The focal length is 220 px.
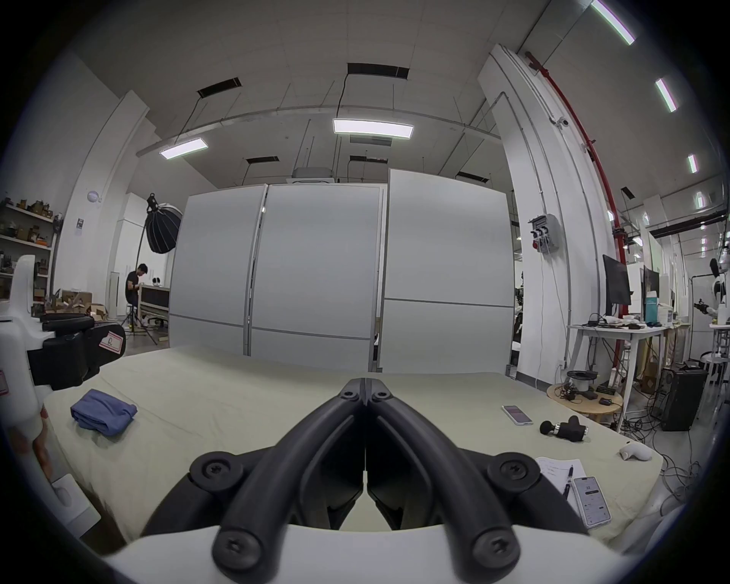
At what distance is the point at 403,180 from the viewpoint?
1.664 metres

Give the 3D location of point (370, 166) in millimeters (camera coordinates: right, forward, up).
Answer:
(184, 6740, 4390)

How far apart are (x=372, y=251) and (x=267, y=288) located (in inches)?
34.06

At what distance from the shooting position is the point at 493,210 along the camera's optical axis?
5.524 feet

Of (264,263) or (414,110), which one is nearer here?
(264,263)

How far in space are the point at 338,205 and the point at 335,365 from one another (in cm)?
124.9

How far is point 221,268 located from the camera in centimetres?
157.3

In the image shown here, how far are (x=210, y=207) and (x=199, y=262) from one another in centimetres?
53.5

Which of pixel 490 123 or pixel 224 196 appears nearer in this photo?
pixel 224 196

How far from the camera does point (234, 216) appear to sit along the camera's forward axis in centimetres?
160.5

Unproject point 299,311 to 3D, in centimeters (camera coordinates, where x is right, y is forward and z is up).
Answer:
(-49.2, 157.7, -14.5)

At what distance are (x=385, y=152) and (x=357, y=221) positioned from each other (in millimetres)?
5844

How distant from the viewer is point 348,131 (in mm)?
2800

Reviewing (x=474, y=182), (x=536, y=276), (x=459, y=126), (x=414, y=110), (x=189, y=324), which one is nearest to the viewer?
(x=189, y=324)

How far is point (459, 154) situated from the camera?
5.018 m

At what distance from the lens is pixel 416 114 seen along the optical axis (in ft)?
10.292

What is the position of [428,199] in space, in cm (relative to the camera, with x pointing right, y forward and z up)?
(53.2, 166.0, 78.5)

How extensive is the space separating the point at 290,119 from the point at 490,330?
21.078 feet

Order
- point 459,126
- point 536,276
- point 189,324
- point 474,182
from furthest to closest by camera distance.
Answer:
point 474,182 → point 459,126 → point 536,276 → point 189,324

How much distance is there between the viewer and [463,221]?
5.443ft

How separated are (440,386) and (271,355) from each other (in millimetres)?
1246

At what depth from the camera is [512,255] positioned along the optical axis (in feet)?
5.442

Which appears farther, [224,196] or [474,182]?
[474,182]
